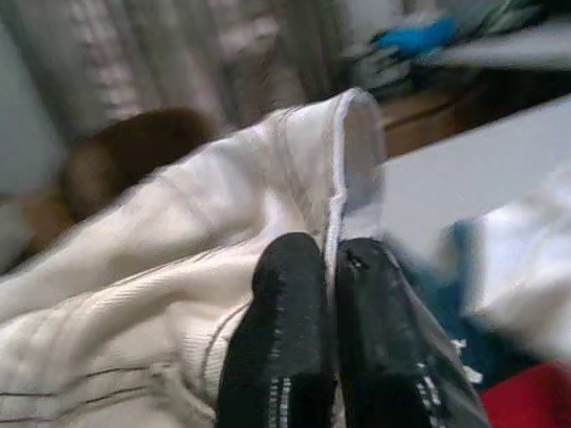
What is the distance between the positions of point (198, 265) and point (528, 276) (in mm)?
171

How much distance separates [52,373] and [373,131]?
110mm

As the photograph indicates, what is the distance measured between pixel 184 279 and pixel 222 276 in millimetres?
12

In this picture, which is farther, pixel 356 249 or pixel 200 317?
pixel 200 317

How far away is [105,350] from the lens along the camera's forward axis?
0.122m

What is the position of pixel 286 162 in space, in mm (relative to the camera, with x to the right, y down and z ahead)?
(0, -15, 128)

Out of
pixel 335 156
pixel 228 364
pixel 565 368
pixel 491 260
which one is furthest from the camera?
pixel 491 260

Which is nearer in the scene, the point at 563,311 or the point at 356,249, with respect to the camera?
the point at 356,249

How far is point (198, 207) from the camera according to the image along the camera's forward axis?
0.136m

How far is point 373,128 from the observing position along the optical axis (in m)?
0.111

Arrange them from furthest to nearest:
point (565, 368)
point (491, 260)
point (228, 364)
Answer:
point (491, 260), point (565, 368), point (228, 364)

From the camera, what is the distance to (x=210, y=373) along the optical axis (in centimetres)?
10.3

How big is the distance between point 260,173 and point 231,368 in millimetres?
79

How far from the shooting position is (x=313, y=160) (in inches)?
4.68

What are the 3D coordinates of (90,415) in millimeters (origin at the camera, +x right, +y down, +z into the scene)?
(-58, 60, 127)

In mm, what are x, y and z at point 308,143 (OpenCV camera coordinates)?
(6, -19, 120)

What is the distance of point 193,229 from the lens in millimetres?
133

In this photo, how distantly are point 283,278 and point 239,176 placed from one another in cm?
6.9

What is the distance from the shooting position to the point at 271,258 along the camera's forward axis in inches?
3.23

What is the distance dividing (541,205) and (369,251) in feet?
0.702

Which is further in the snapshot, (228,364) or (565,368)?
(565,368)

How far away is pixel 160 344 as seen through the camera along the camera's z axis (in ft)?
0.392

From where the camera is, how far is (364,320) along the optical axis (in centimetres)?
6.7
